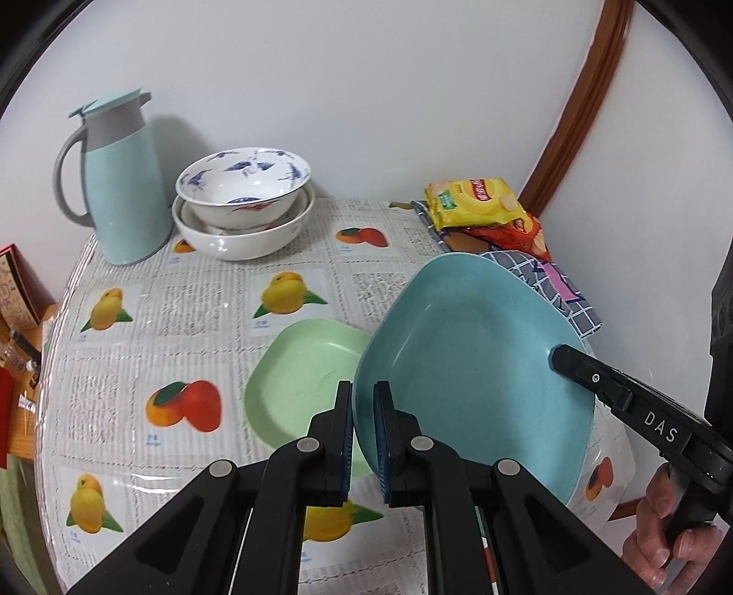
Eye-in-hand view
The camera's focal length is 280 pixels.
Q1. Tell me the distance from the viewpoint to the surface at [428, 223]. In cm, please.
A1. 49.2cm

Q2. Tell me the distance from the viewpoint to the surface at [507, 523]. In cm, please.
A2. 4.6cm

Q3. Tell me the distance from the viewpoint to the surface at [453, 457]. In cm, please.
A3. 7.0cm

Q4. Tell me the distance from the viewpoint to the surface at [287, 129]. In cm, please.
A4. 36.3cm

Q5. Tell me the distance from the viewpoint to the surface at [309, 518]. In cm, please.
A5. 19.3cm

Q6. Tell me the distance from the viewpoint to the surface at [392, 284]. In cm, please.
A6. 37.9cm

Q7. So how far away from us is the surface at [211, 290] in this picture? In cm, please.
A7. 30.6cm

